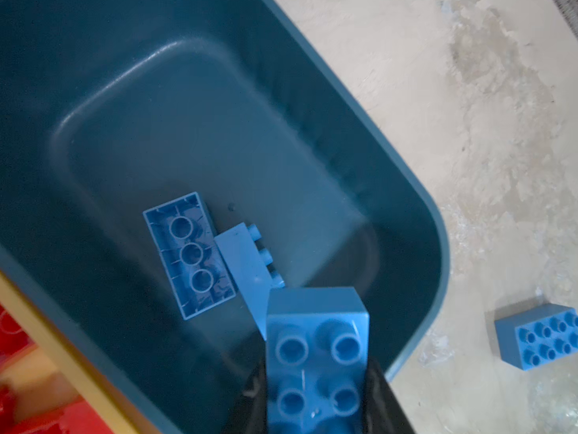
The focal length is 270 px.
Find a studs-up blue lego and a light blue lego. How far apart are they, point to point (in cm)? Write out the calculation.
Studs-up blue lego: at (316, 343), depth ≈ 7.9 cm
Light blue lego: at (179, 224), depth ≈ 16.8 cm
Offset across the image ≈ 9.2 cm
Depth offset = 16.8 - 7.9 = 8.9 cm
Straight-line distance = sqrt(offset across the image^2 + depth offset^2) = sqrt(9.2^2 + 8.9^2) = 12.8 cm
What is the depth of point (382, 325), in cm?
16.0
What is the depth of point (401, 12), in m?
0.230
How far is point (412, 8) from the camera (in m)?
0.233
